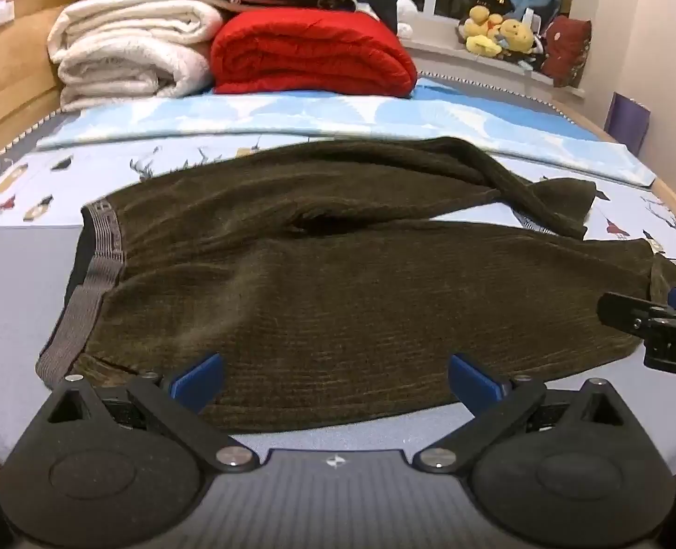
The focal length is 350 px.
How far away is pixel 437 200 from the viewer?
1.717 ft

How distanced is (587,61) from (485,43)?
0.574 m

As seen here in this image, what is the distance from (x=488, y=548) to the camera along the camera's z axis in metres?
0.036

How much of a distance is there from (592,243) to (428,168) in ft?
1.065

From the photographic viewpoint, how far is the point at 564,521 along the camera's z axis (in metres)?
0.036

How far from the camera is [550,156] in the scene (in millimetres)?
766

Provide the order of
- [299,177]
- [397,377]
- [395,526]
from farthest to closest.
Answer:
1. [299,177]
2. [397,377]
3. [395,526]

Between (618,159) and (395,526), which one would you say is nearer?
(395,526)

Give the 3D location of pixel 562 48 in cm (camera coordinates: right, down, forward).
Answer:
(107.6, -108.4, 112.9)

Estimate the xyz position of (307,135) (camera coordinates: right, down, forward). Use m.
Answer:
(-0.065, -0.295, 0.694)

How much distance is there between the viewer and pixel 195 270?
36.3 cm

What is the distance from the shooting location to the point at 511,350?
327 mm

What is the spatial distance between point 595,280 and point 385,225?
1.092 feet

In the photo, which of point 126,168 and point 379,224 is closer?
point 379,224

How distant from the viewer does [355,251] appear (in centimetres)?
41.8

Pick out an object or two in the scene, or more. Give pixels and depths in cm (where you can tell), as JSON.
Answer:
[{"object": "red quilt", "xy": [310, 55], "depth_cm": 80.3}, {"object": "light blue sheet", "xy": [347, 119], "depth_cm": 77.1}, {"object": "bed", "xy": [16, 287]}]

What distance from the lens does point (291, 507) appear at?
4.7 centimetres

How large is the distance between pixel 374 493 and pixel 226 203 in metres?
0.460
